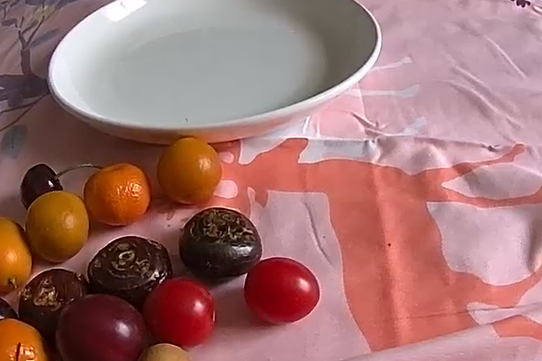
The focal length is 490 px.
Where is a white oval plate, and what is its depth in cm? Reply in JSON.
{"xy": [229, 56], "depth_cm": 37.0}
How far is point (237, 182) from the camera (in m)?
0.284
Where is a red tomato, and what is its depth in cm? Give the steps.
Location: (282, 292)
Opposite edges: (244, 290), (319, 290)
Apparent size = 319 - 244 = 75 px
Actual size ~ 3.3 cm
Depth = focal length * actual size / apparent size = 490 * 3.3 / 75 = 21.6 cm
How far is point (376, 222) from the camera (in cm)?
26.4
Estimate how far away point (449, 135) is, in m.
0.317
